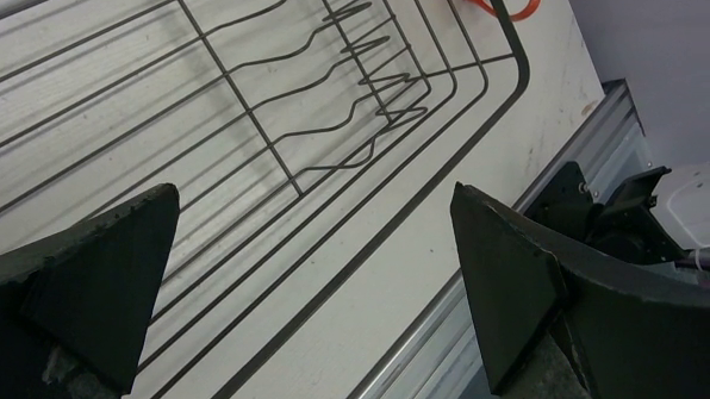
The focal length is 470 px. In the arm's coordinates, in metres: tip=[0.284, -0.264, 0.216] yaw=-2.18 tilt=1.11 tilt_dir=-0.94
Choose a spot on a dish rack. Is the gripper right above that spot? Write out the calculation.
Dish rack: pixel (235, 47)
Spot straight below the gripper: (158, 218)
Error right in the picture ≈ 0.048 m
Error up in the picture ≈ 0.132 m
Picture right, in the arm's axes = (cos(yaw), sin(yaw)) = (cos(-2.18), sin(-2.18)) = (-0.572, -0.820)
Picture up, in the arm's axes = (-sin(yaw), cos(yaw)) = (0.820, -0.572)
Move = error right × picture right + error up × picture up = 0.048 × (-0.572, -0.820) + 0.132 × (0.820, -0.572) = (0.081, -0.115) m
Goal = tip + move = (0.284, -0.264) + (0.081, -0.115) = (0.365, -0.379) m
Distance to move = √(0.081² + (-0.115)²) = 0.141 m
Lined up (within 0.02 m)? 0.141 ≥ 0.02, so no
